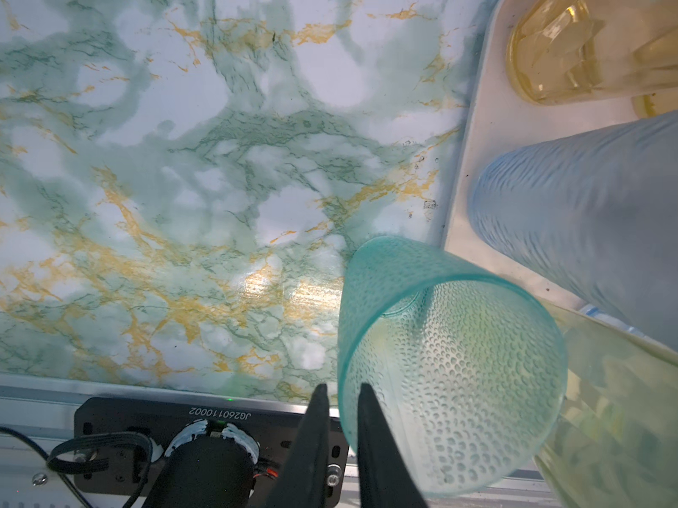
[request] Tell me if the point at column 223, row 390 is farther away than the point at column 89, row 73. (Y/N)
[reply] Y
[request] How far does the camera sit from the point at column 111, row 147?
[reply] Approx. 0.177 m
[request] does the point at column 88, row 404 exceed 0.14 m in distance from the camera
(Y/N)
[reply] Y
[request] I need to know: is the point at column 244, row 98 nearer the camera than the point at column 542, row 412 is? (Y/N)
[reply] N
[request] Looking at this photo, what's the depth of the point at column 525, row 435?
[reply] Approx. 0.110 m
